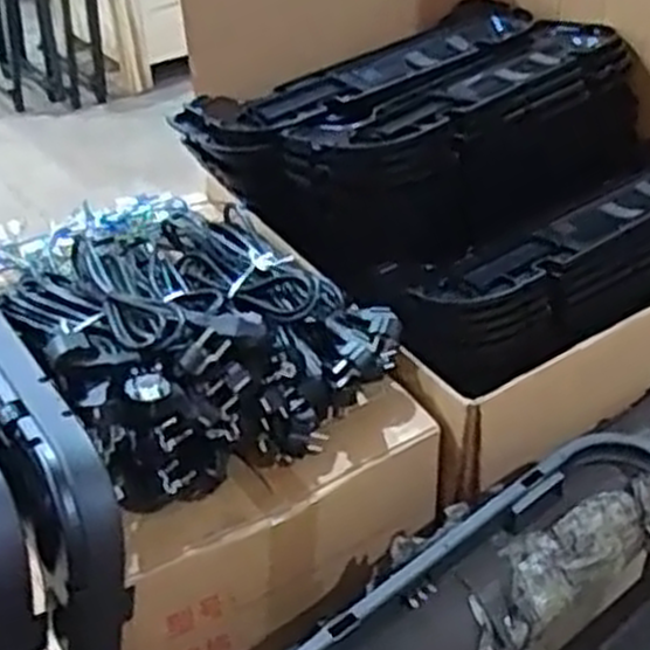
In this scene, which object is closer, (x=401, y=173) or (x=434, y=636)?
(x=434, y=636)

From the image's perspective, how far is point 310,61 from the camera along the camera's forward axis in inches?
52.65

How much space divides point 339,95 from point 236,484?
20.48 inches

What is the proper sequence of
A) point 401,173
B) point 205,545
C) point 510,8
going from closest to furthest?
point 205,545 < point 401,173 < point 510,8

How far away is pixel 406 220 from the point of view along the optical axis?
3.400 feet

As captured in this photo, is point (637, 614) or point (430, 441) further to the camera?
point (637, 614)

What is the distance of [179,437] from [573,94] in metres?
0.655

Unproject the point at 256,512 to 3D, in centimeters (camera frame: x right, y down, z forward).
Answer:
(-5.8, 16.4, 82.5)

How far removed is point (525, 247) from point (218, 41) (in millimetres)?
509

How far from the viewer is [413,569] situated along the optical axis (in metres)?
0.790

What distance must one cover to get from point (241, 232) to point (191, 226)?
0.056m

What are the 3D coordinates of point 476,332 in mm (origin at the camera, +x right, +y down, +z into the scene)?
(158, 8, 958)

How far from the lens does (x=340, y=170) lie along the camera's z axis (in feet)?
3.392

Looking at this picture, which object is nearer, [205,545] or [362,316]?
[205,545]

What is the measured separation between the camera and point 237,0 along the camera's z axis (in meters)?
1.225

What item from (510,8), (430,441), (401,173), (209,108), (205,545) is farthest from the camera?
(510,8)

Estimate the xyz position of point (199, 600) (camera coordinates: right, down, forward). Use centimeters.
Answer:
(-10.7, 23.8, 81.9)

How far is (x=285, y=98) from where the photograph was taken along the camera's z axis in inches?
46.00

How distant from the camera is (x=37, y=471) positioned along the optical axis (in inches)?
28.95

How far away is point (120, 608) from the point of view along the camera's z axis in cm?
77.2

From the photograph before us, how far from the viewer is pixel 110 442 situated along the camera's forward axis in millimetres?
812

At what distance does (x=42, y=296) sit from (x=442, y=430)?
42.2cm

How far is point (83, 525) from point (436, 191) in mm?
521
